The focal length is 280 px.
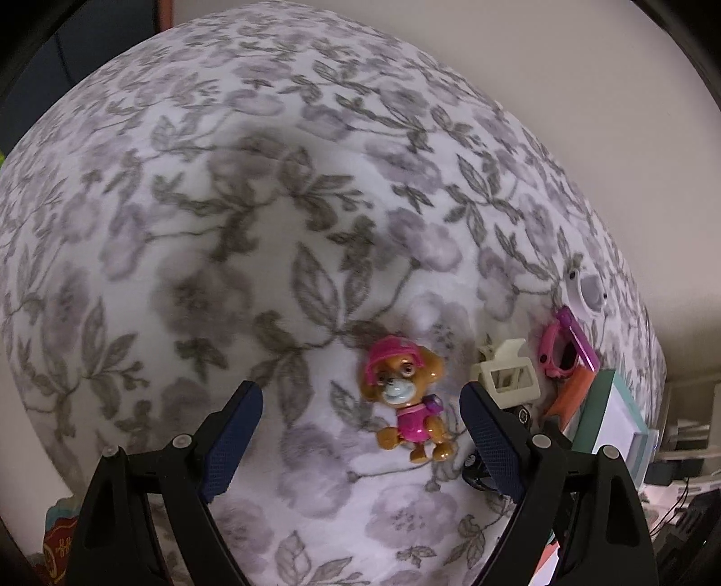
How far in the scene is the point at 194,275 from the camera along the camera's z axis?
0.154m

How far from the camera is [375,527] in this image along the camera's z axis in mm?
145

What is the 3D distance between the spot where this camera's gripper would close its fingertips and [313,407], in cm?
4.4

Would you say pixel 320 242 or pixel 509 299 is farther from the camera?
pixel 509 299

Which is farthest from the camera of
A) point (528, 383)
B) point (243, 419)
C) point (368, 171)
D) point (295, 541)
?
point (368, 171)

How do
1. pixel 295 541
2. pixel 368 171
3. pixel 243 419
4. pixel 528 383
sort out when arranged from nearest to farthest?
pixel 243 419, pixel 295 541, pixel 528 383, pixel 368 171

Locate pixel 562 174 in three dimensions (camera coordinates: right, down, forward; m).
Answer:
(0.312, -0.207, 0.302)

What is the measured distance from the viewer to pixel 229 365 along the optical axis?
0.487 ft

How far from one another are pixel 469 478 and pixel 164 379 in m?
0.213

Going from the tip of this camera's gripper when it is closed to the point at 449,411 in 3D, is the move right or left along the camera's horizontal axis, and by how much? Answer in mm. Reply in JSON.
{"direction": "right", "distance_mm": 62}

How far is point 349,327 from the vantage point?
0.172 metres

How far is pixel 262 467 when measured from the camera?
13.9 cm

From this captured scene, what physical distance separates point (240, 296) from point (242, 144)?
0.131m

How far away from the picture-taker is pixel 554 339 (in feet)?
0.656

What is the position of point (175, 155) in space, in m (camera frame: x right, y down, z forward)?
(-0.153, -0.128, 0.166)

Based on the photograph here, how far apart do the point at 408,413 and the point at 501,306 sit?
12.7 cm

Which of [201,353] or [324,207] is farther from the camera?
[324,207]

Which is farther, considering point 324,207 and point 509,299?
point 509,299

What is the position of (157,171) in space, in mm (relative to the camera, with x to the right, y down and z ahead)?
(-164, -112, 159)

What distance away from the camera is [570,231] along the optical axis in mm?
265

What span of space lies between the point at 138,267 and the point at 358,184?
0.174 metres

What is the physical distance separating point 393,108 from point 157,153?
0.236 metres

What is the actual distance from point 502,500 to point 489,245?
0.223 m

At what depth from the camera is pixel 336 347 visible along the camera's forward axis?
6.59 inches

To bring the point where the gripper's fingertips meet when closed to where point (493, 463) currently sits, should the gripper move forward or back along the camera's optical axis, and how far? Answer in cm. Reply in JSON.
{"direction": "back", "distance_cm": 5.2}

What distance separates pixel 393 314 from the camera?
0.181 metres

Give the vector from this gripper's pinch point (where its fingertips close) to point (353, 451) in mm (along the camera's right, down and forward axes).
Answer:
(-3, 52, 24)
